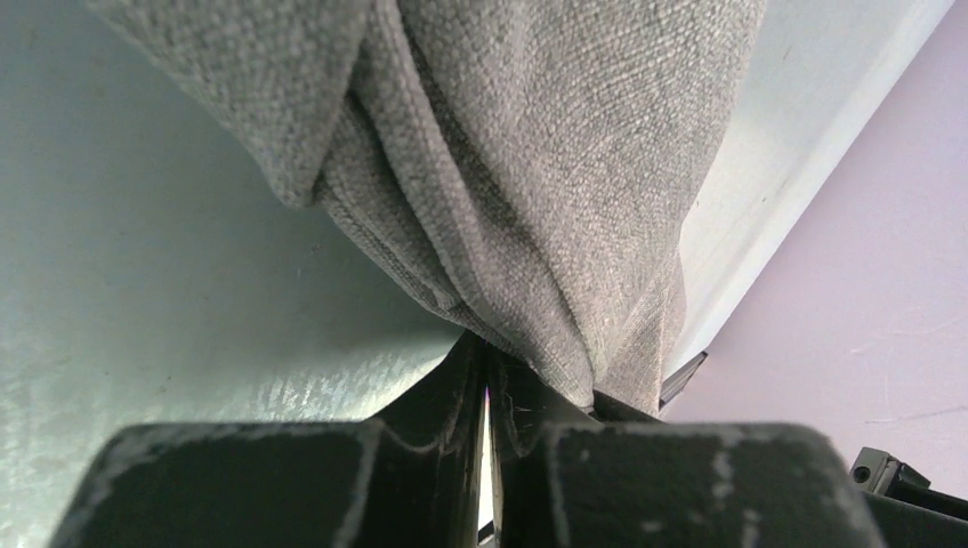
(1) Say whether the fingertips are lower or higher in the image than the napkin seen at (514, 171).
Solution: lower
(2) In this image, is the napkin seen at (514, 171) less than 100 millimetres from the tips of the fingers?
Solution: yes
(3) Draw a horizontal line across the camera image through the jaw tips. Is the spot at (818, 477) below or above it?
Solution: below
